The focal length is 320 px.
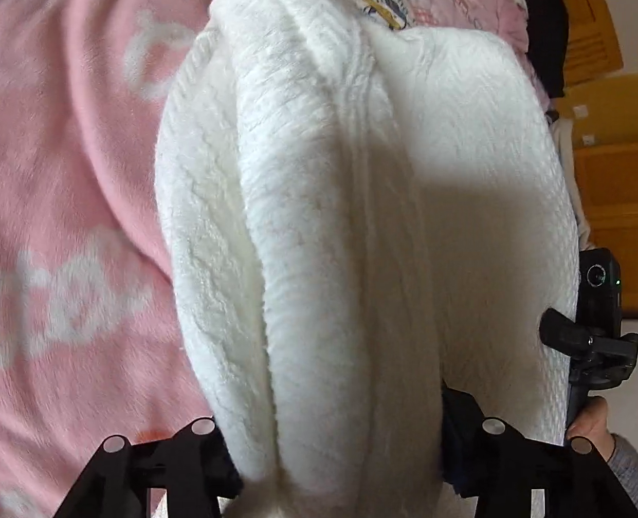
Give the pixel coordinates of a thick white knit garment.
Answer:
[343,204]

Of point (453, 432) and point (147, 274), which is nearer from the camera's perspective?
point (453, 432)

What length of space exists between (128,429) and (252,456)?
8.7cm

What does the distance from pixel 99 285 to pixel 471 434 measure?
0.15 meters

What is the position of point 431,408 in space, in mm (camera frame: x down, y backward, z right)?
(43, -79, 32)

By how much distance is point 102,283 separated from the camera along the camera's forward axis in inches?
4.56

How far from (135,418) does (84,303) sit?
55 millimetres

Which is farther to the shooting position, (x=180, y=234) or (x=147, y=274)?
(x=147, y=274)

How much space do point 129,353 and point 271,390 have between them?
89mm

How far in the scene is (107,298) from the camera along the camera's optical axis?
0.12 m

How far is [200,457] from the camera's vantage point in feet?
0.20

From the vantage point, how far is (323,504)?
0.200ft

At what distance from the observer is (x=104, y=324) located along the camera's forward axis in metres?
0.12

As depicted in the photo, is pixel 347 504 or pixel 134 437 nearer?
pixel 347 504

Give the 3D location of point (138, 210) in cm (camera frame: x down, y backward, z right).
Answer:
(-2.3, -12.4, -8.1)

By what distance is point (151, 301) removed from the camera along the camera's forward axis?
126 millimetres

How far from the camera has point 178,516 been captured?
43 millimetres

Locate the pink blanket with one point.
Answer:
(34, 214)

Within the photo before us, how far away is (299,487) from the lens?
0.207 ft
